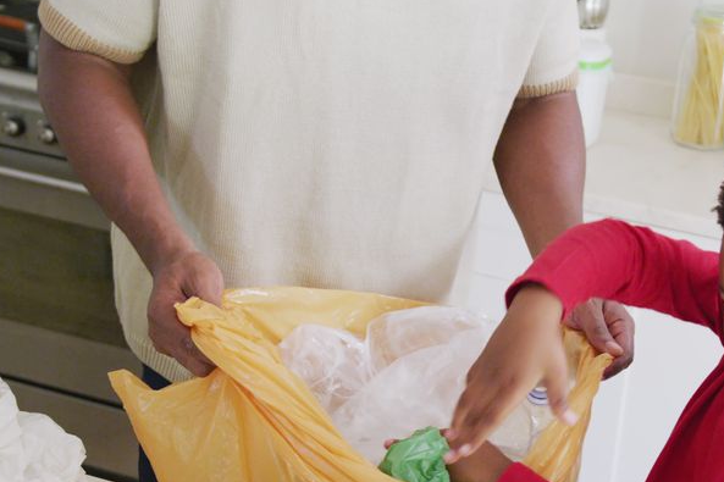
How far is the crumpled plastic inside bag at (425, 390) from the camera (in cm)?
118.9
